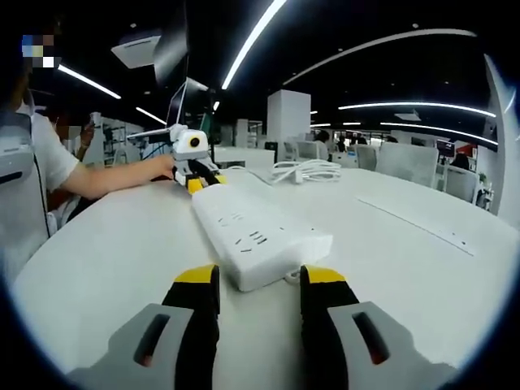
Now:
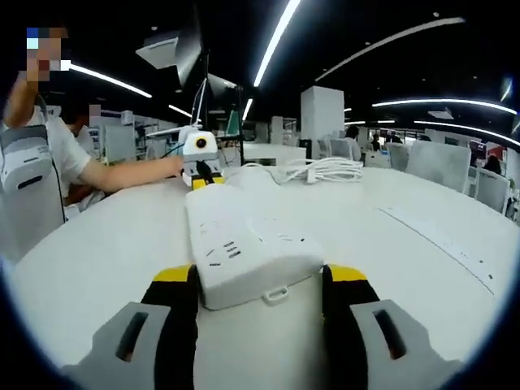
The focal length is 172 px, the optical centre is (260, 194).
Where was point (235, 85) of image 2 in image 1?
[207, 88]
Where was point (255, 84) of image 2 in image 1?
[223, 87]
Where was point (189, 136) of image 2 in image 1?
[183, 134]
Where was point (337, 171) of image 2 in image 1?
[319, 171]
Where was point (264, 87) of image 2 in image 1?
[232, 90]
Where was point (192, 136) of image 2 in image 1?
[187, 135]
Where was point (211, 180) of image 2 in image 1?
[212, 179]
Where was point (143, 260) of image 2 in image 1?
[176, 266]
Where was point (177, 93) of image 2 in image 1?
[146, 95]
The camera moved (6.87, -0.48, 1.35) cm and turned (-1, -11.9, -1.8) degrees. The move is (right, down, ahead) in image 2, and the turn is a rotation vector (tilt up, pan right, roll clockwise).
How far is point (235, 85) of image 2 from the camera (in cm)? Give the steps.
Match in image 1: (207, 88)
Lens distortion: too large to triangulate
Depth by eye ≈ 163.8 cm
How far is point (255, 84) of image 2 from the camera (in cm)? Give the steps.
Match in image 1: (223, 87)
Lens distortion: too large to triangulate
Depth by eye ≈ 448.6 cm
